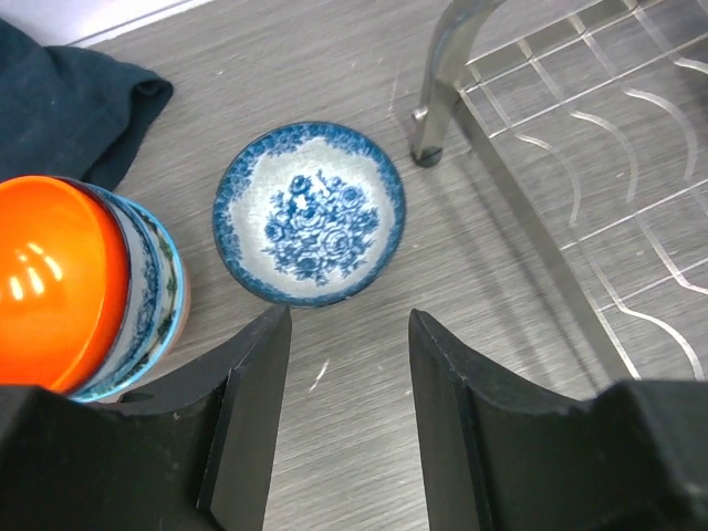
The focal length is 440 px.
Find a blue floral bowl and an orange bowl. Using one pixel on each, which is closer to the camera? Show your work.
Blue floral bowl: at (309, 214), depth ≈ 31.0 cm
Orange bowl: at (50, 282), depth ≈ 22.5 cm
Depths: 22.5 < 31.0
Closer: orange bowl
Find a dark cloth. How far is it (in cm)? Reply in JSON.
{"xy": [66, 100], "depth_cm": 31.7}
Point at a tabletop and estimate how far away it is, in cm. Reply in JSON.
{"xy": [277, 55], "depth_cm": 35.3}
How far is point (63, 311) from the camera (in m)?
0.219
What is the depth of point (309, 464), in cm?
28.7
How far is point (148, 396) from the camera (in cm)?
7.1
